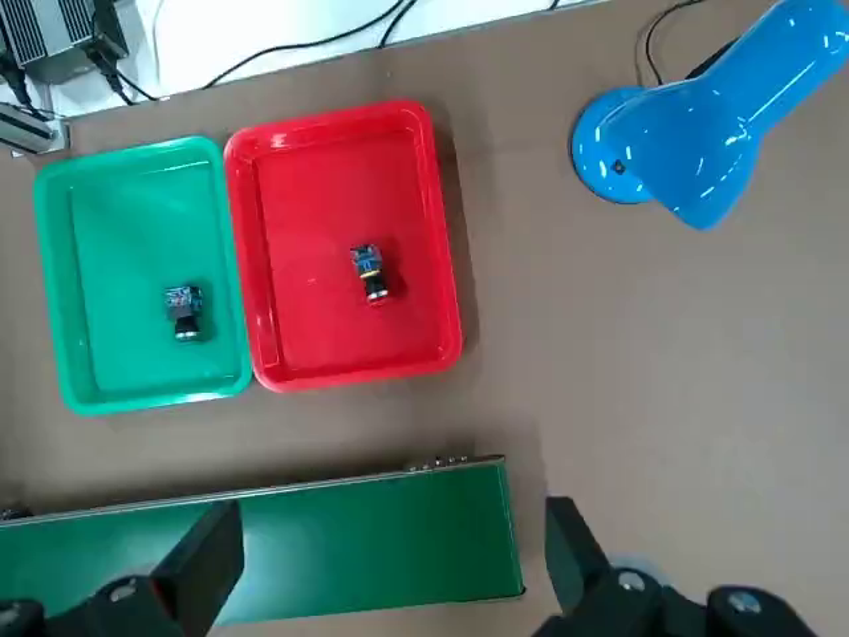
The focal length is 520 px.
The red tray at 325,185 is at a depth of 65.6cm.
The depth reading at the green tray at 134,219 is 68.0cm.
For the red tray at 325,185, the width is 26.0cm.
